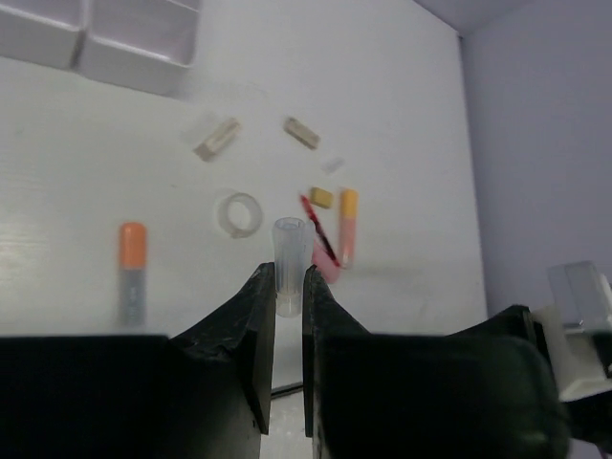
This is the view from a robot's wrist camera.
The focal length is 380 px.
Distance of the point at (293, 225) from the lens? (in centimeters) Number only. 13.7
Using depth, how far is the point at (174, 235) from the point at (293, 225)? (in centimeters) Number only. 30.0
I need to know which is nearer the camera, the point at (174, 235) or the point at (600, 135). point at (174, 235)
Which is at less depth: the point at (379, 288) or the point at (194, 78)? point at (194, 78)
